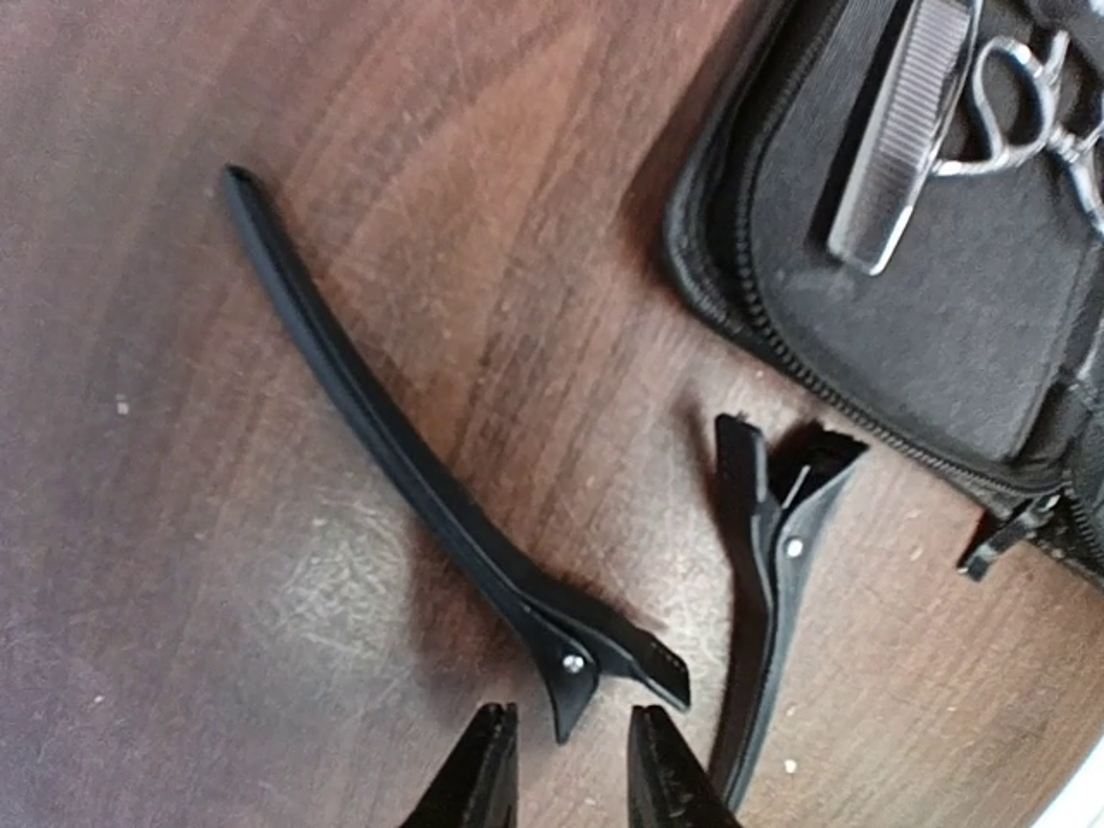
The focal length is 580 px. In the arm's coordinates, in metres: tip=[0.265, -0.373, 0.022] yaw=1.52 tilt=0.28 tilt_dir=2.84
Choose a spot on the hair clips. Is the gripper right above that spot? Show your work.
Hair clips: at (414, 483)
Going straight down, the gripper lands at: (570, 715)
Error right in the picture ≈ -0.024 m
Error up in the picture ≈ 0.046 m
Picture right, in the arm's axes = (cos(yaw), sin(yaw)) = (cos(1.52), sin(1.52)) = (0.051, 0.999)
Picture up, in the arm's axes = (-sin(yaw), cos(yaw)) = (-0.999, 0.051)
Move = error right × picture right + error up × picture up = -0.024 × (0.051, 0.999) + 0.046 × (-0.999, 0.051) = (-0.047, -0.022) m
New position = tip + move = (0.265, -0.373) + (-0.047, -0.022) = (0.218, -0.395) m
Distance to move = √((-0.047)² + (-0.022)²) = 0.052 m
Lined up (within 0.02 m)? 0.052 ≥ 0.02, so no
